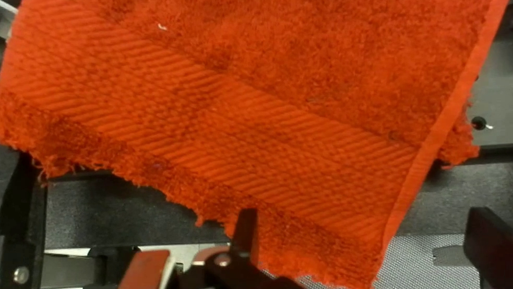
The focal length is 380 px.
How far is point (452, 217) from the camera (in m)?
0.197
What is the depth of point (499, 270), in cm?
13.1
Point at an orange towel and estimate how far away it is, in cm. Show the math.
Location: (272, 102)
Edges: (2, 143), (470, 143)
Span in pixels = 470 - 2 = 468 px
Actual span ≈ 22.1 cm
Distance = focal length × actual span / span in pixels = 380 × 22.1 / 468 = 17.9 cm
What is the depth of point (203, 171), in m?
0.195
